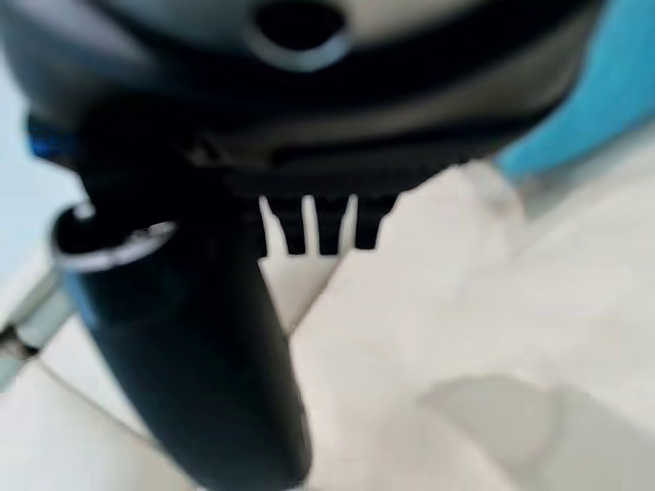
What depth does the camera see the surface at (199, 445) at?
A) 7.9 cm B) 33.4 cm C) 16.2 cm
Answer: A) 7.9 cm
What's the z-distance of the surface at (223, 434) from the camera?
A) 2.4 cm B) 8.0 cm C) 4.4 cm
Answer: B) 8.0 cm
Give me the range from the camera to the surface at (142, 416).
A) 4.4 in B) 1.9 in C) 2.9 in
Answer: C) 2.9 in
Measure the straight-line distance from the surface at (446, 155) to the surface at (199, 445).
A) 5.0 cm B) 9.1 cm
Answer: B) 9.1 cm
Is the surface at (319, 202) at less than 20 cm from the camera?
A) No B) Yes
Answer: B) Yes
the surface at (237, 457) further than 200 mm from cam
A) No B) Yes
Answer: A) No
